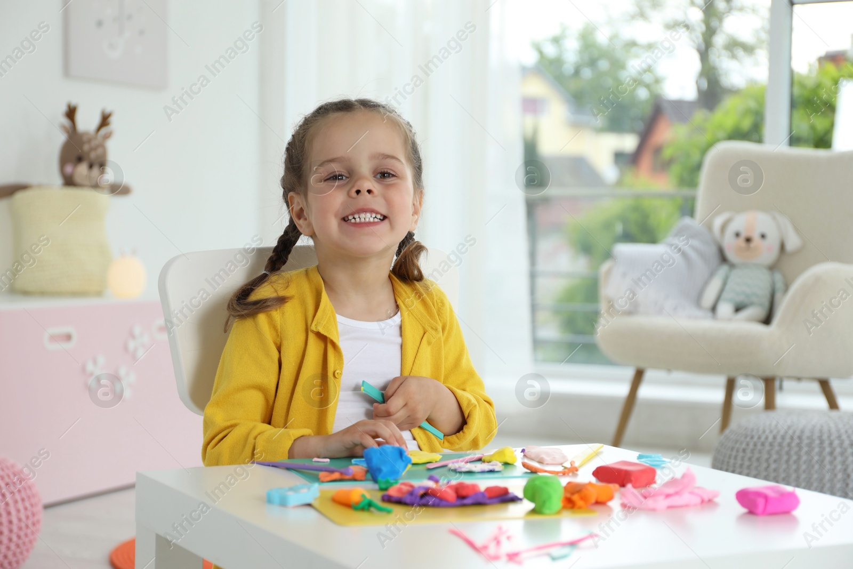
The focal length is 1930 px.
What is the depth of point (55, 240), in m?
2.945
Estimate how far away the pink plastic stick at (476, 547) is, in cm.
151.4
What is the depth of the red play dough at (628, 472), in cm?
167.2
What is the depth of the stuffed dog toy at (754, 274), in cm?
340.7
